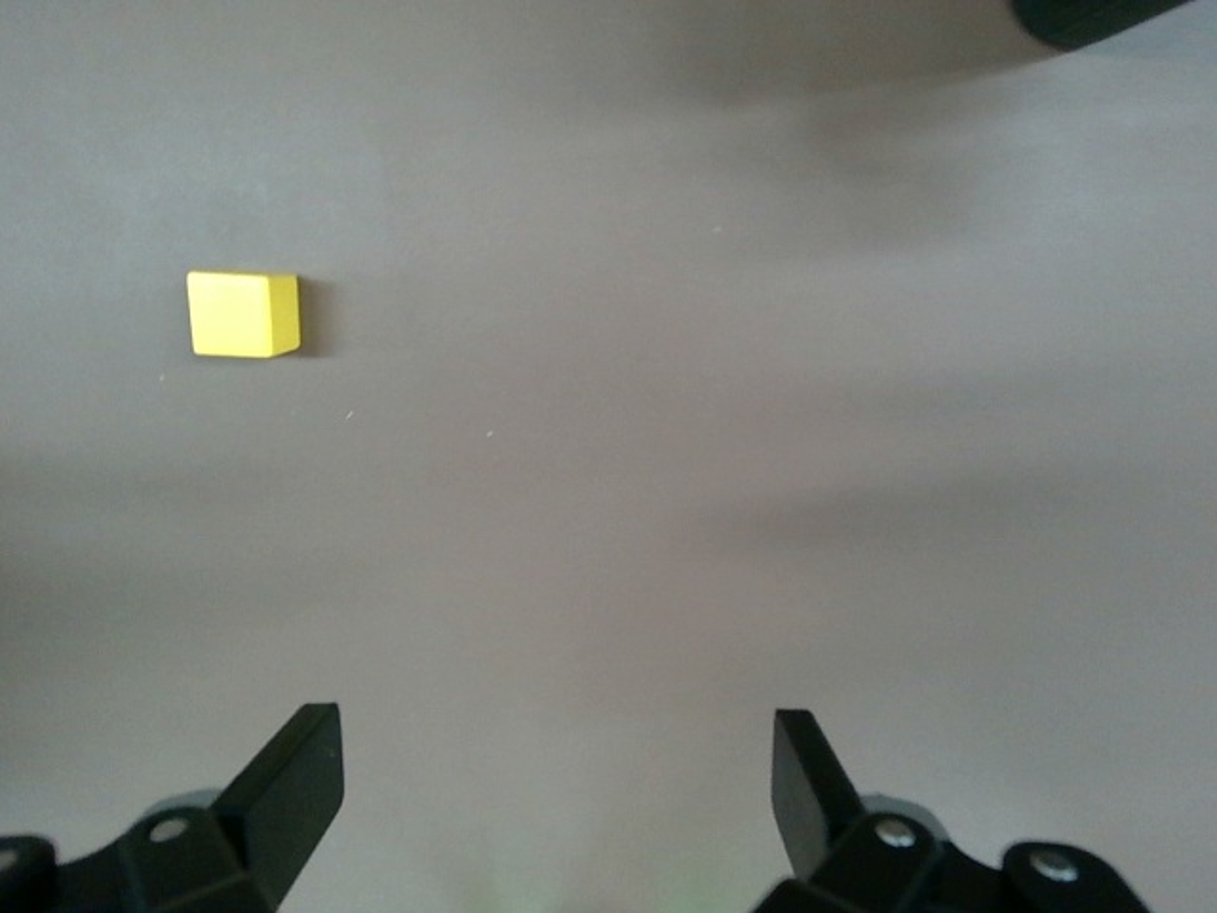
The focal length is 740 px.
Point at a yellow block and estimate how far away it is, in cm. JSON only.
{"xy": [240, 314], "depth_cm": 45.2}
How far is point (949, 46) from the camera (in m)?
0.467
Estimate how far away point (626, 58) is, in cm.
46.4
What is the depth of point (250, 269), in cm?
49.2
